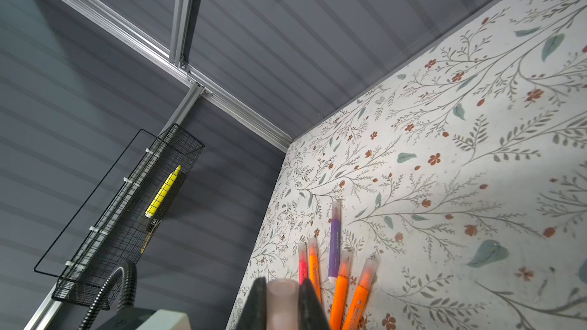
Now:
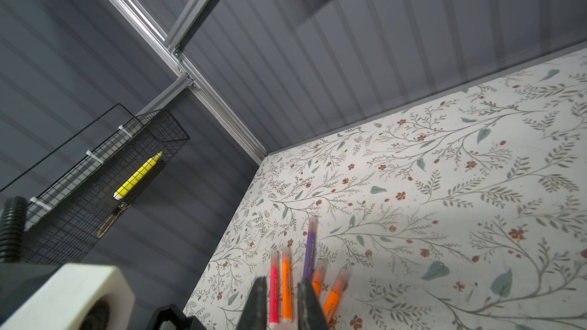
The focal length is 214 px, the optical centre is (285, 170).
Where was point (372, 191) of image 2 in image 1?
[399, 159]
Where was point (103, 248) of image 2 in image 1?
[156, 259]
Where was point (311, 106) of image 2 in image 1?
[322, 78]
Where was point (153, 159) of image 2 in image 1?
[173, 174]
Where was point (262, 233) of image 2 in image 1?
[291, 225]
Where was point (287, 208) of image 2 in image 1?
[312, 195]
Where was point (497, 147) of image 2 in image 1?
[578, 58]
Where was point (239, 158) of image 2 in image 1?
[265, 151]
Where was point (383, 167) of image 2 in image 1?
[410, 127]
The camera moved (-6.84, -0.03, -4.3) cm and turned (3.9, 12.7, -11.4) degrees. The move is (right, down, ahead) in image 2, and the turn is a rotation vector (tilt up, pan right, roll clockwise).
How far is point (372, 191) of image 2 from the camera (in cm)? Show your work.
Match in image 1: (399, 159)
Lens distortion: small
Without the rotation = (399, 159) rotated by (-3.9, -12.7, 11.4) degrees = (343, 190)
Shift in x = 343 - 372 = -29 px
Pixels from centre = 343 - 285 = 58 px
Depth = (focal length · move right - pixels from centre · move ahead) / shift = (214 · (-6.84) - 58 · (-4.3)) / (-29) = (-1463.76 - (-249.4)) / (-29) = -1214.36 / (-29) = 41.9 cm
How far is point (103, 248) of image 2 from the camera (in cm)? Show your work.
Match in image 1: (156, 259)
Lens distortion: small, but non-square pixels can throw off triangulation
Depth by eye ≈ 49.8 cm
